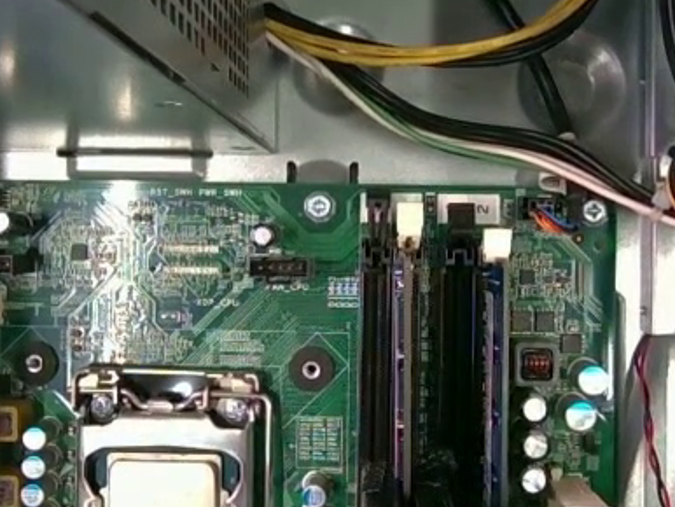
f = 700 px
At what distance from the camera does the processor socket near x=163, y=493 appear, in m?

Close to 0.183 m.

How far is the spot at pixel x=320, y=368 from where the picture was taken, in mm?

That's 185 mm.

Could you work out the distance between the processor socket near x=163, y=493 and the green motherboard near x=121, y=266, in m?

Close to 0.060 m.

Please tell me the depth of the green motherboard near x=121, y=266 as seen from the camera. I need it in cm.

I'd estimate 18.9 cm.

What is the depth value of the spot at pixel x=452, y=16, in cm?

Somewhere near 19.1 cm.

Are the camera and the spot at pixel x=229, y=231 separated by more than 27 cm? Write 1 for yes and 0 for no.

0

